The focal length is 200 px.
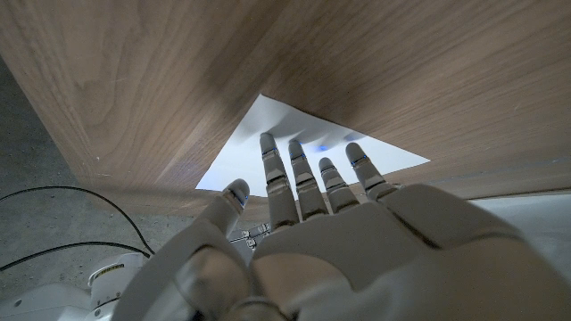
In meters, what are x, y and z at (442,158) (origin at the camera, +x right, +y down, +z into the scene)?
(0.135, -0.006, 0.167)

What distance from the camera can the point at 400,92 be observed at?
3.97 inches

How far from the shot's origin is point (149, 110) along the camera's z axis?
116 mm

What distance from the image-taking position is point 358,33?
7.4 centimetres

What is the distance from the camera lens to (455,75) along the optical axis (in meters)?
0.091

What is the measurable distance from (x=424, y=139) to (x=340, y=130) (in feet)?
0.206

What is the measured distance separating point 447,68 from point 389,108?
0.029m

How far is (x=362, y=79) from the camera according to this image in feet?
0.308

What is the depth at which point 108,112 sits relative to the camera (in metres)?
0.119

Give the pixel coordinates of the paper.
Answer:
[307, 146]

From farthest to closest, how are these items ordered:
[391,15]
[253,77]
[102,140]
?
[102,140] > [253,77] > [391,15]

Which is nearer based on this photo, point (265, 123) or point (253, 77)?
point (253, 77)

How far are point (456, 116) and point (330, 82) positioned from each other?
0.083 meters

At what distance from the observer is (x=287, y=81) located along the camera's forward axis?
95 mm

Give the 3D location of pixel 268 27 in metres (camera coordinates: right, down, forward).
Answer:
(-0.004, -0.047, 0.073)

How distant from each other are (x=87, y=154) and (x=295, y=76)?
0.191 m

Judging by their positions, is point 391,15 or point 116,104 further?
point 116,104

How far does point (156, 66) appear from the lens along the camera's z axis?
8.9 centimetres
